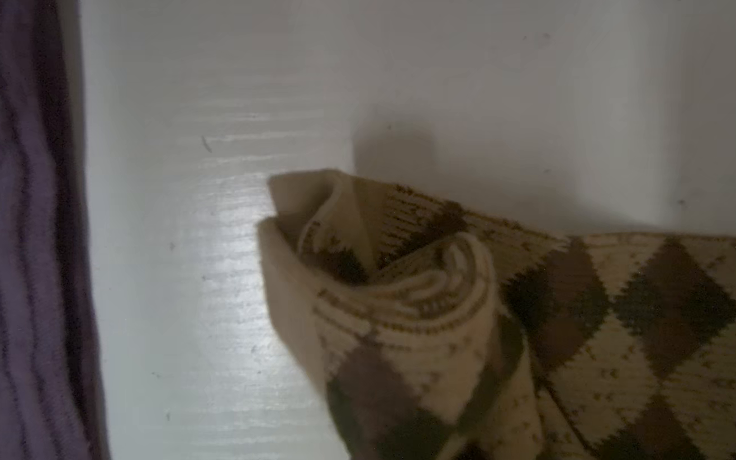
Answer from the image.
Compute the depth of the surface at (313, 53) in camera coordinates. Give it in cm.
10.4
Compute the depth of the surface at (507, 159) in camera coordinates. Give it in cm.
9.8
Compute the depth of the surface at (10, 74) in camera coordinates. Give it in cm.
11.3
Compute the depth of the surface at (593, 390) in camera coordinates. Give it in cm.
9.6
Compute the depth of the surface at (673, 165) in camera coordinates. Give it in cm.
9.1
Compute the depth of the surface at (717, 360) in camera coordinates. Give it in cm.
8.9
